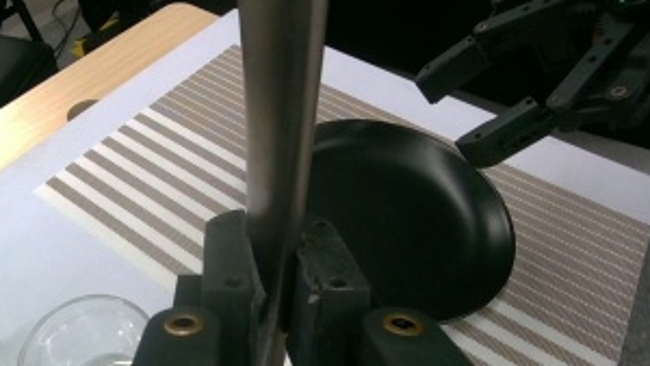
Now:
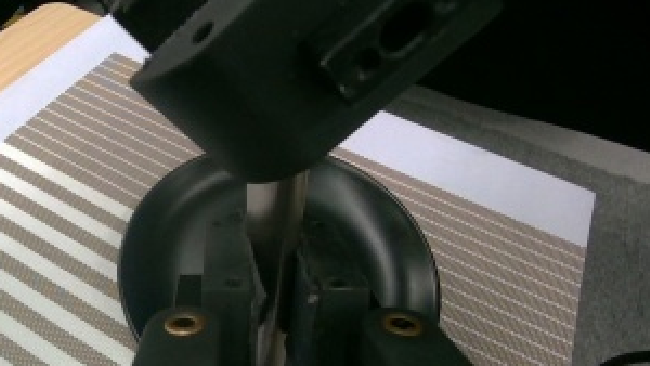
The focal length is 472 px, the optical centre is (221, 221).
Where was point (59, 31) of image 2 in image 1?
[184, 26]
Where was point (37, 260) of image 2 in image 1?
[181, 197]
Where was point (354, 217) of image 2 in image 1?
[441, 183]
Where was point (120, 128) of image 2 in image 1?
[241, 104]
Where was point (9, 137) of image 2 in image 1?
[153, 104]
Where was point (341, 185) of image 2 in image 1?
[431, 156]
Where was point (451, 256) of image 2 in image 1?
[525, 222]
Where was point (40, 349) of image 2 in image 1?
[186, 260]
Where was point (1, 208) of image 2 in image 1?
[150, 157]
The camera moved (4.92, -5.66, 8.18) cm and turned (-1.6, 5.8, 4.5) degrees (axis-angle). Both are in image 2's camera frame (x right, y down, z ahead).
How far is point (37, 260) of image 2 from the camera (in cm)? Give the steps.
Match in image 1: (181, 197)
Lens distortion: small
Without the rotation = (181, 197) rotated by (1.6, -5.8, -4.5) degrees = (130, 188)
Shift in x = 130 - 37 = 93 px
Pixels from centre = 130 - 221 = -91 px
Depth = (focal length · move right - pixels from centre · move ahead) / shift = (472 · 4.92 - (-91) · 8.18) / 93 = (2322.24 - (-744.38)) / 93 = 3066.62 / 93 = 33.0 cm
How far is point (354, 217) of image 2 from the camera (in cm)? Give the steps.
Match in image 1: (441, 183)
Lens distortion: small
Without the rotation = (441, 183) rotated by (1.6, -5.8, -4.5) degrees = (382, 157)
Shift in y = 157 - 217 = -60 px
Pixels from centre = 157 - 221 = -64 px
Depth = (focal length · move down - pixels from centre · move ahead) / shift = (472 · (-5.66) - (-64) · 8.18) / (-60) = (-2671.52 - (-523.52)) / (-60) = -2148 / (-60) = 35.8 cm
